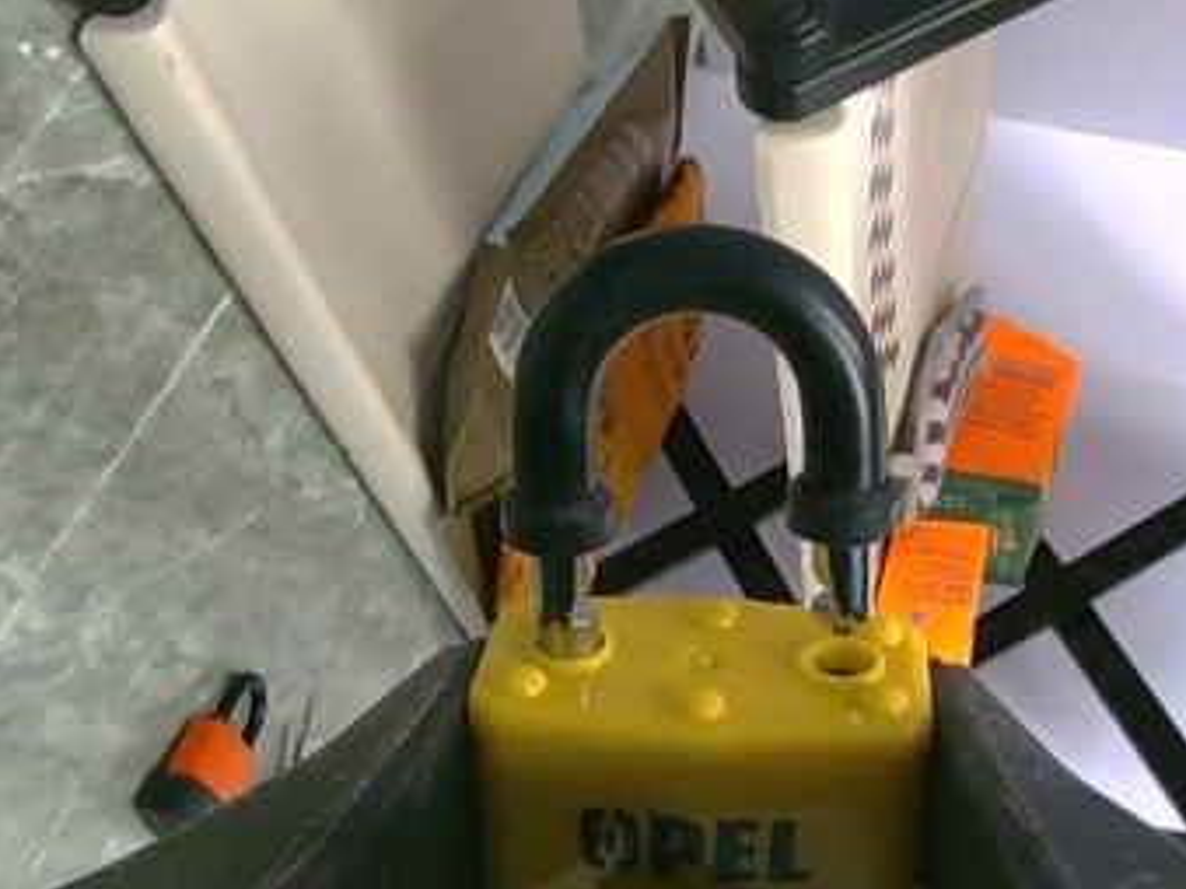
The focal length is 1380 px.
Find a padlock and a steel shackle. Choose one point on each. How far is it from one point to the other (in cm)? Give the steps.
Padlock: pixel (697, 764), depth: about 12.2 cm
Steel shackle: pixel (697, 271), depth: about 11.3 cm
Gap in the image plane: about 4.2 cm
Depth gap = 12.2 - 11.3 = 0.9 cm
Total distance = sqrt(gap in the image plane^2 + depth gap^2) = sqrt(4.2^2 + 0.9^2) = 4.3 cm
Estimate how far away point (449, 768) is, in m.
0.12
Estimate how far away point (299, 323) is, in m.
0.51
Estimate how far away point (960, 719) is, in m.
0.12
